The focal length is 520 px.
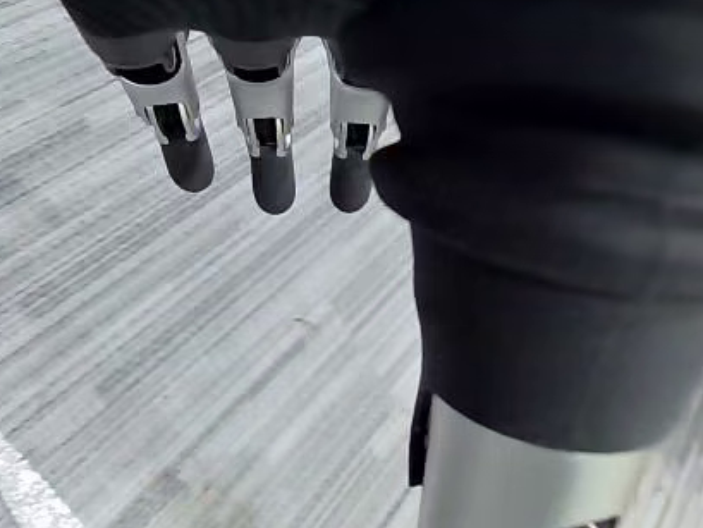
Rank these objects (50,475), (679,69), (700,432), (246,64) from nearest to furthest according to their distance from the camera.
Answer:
1. (679,69)
2. (246,64)
3. (50,475)
4. (700,432)

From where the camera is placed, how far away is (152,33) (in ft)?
0.318

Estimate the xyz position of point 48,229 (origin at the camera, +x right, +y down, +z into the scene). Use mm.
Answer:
(-323, -36, 574)

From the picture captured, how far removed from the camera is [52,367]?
0.546 m

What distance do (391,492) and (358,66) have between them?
2.430 feet

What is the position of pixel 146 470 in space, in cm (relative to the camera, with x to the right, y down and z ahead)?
(-21.8, 22.1, 56.4)

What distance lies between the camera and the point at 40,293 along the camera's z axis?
21.90 inches

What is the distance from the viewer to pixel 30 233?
1.853 feet

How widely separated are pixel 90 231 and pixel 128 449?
24.1 cm

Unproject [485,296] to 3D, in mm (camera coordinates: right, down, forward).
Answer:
(16, 4, 61)

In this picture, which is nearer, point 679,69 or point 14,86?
point 679,69

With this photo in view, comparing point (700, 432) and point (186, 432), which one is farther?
point (700, 432)

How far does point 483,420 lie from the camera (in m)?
0.067

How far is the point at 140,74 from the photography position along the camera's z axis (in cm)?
12.0

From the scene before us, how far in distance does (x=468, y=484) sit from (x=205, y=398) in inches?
23.07

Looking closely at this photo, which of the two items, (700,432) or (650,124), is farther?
(700,432)

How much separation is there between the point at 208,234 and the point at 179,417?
0.718 ft

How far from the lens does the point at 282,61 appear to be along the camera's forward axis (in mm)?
135

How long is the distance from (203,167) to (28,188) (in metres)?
0.495

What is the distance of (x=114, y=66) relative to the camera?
11.5 centimetres

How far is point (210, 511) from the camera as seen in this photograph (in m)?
0.586

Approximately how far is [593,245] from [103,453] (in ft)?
1.980

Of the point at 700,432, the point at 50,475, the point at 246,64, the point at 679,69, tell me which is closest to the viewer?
the point at 679,69
